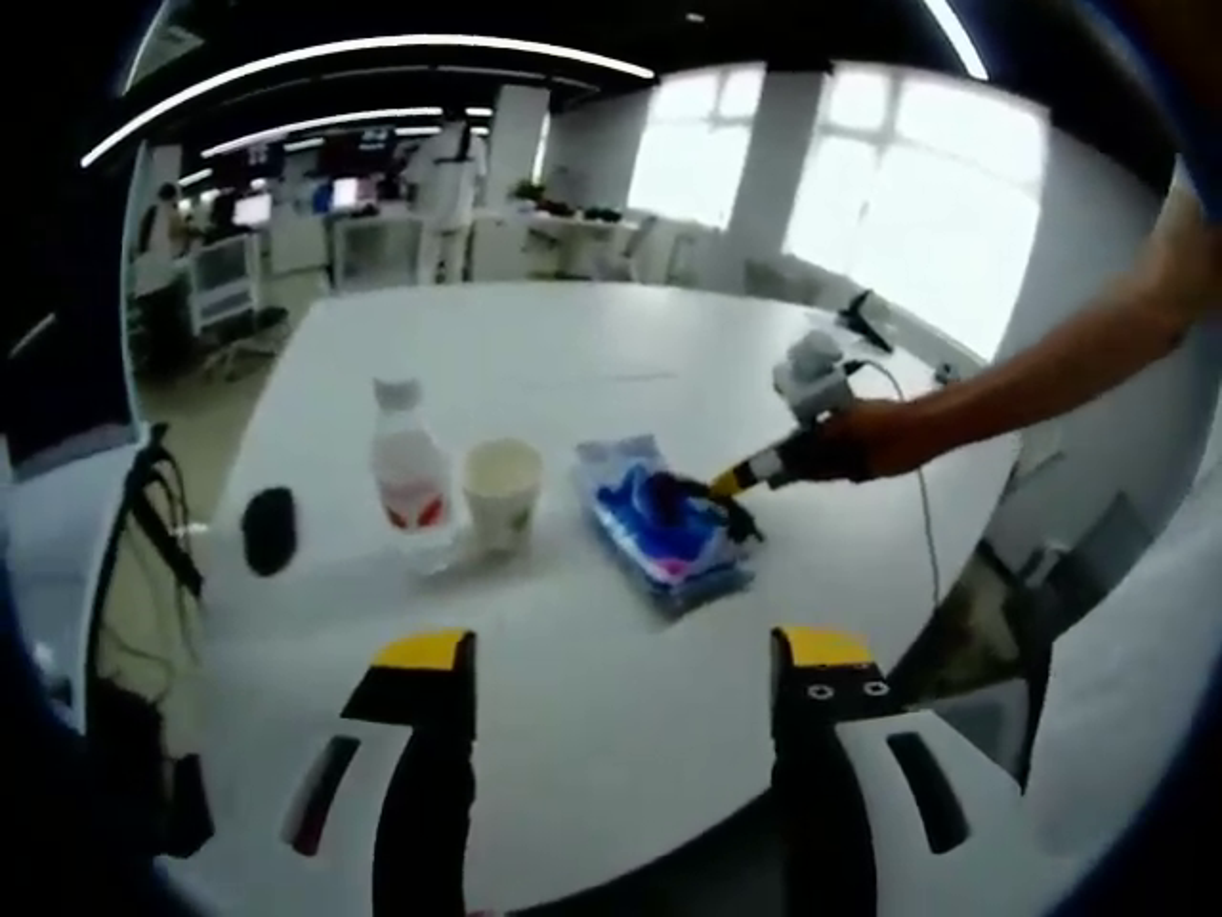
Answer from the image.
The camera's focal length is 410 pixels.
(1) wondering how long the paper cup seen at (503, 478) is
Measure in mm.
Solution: 97 mm
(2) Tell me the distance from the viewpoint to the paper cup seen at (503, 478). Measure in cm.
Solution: 31.6 cm
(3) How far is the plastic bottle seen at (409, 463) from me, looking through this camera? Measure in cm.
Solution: 23.6 cm
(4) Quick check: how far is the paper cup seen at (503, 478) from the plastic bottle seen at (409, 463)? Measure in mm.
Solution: 91 mm
